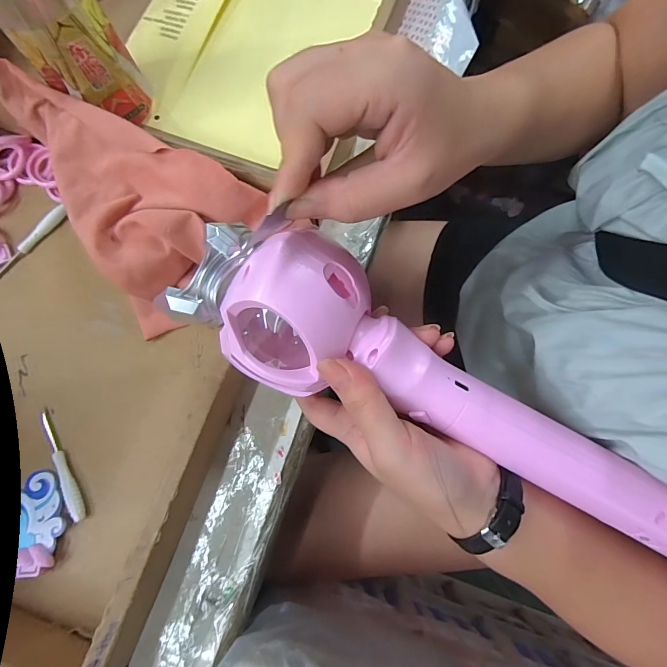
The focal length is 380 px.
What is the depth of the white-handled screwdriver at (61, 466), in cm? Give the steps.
Edge pixels: (46, 409), (80, 521)
Physical size across the line of sight ≈ 8.6 cm
Apparent size = √((80 - 46)² + (521 - 409)²) = 117 px
Distance from the camera = focal length · physical size / apparent size = 380 · 8.6 / 117 = 27.9 cm
